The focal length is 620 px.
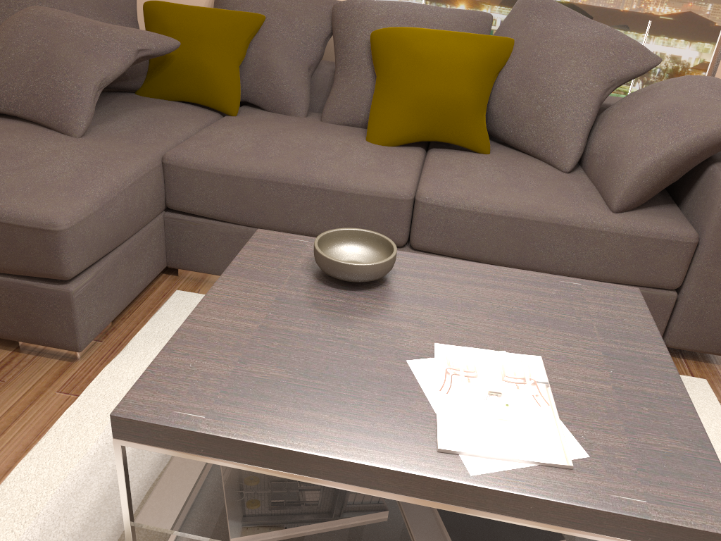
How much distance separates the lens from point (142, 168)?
7.57 ft

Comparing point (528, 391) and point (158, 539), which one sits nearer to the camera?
point (528, 391)

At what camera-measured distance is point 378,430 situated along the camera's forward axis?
45.2 inches

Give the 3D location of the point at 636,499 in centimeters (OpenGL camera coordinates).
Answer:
(47, -39, -106)

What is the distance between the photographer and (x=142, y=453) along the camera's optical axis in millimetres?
1781

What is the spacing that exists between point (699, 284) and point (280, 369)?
1728mm

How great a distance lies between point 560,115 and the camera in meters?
2.57

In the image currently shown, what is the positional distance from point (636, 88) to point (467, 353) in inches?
105

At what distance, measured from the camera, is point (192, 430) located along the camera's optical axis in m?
1.11

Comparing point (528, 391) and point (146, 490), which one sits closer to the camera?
point (528, 391)

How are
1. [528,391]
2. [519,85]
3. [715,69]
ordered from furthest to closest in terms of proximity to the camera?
[715,69]
[519,85]
[528,391]

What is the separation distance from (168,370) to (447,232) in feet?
4.44

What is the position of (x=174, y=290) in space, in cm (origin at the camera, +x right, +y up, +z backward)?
(-77, -8, -259)

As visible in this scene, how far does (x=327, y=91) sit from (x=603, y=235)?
63.2 inches

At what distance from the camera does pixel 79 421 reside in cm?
187

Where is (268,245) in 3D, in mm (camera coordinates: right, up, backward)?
(-262, 71, -1778)

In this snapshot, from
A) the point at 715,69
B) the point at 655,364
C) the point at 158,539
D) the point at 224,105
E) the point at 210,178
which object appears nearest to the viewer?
the point at 655,364

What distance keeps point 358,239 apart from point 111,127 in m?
1.38

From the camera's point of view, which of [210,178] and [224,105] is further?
[224,105]

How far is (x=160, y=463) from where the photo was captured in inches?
68.9

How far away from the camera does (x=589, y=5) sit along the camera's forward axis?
3254 millimetres

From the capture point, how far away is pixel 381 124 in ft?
8.88

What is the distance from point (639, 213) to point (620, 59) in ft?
2.23
